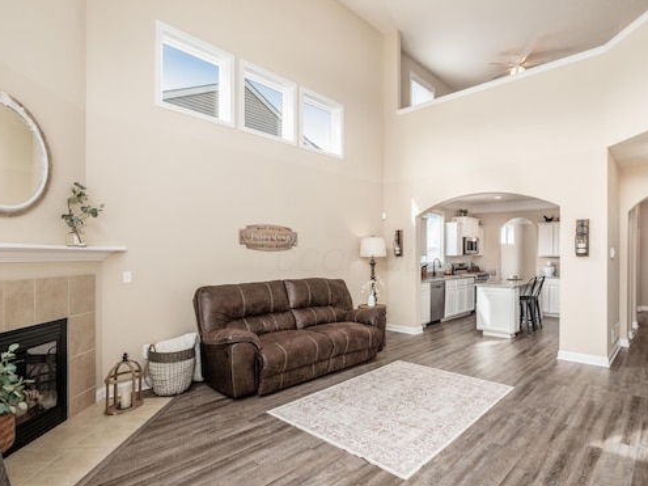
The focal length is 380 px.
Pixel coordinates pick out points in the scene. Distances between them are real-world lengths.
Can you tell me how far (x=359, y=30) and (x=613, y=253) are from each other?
16.8 ft

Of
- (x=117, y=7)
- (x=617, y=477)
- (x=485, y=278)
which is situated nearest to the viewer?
(x=617, y=477)

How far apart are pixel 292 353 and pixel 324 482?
1.56 m

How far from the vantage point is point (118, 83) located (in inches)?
149

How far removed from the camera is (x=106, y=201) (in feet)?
12.0

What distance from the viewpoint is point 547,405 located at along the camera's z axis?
3062 millimetres

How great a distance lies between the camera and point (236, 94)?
467 cm

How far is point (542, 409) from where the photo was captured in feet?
9.80

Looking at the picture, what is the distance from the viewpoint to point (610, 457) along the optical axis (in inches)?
87.5

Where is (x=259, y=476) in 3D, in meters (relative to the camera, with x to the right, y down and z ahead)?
(-0.38, 1.40, 2.25)

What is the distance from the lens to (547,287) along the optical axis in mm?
7491

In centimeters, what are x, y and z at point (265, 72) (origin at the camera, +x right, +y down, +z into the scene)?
(-72, -216, 499)

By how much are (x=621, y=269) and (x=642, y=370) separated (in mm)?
1761

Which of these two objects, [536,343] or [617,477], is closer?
[617,477]

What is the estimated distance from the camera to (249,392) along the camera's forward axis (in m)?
3.49

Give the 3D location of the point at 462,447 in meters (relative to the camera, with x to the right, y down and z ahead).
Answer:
(0.96, 1.40, 2.44)

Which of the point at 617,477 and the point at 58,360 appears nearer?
the point at 617,477

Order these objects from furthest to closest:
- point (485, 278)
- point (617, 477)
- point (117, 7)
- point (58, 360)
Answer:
point (485, 278) → point (117, 7) → point (58, 360) → point (617, 477)

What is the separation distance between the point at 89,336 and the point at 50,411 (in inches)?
25.7

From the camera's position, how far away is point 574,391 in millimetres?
3367

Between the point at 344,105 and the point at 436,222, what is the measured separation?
357 cm

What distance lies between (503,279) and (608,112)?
511 cm
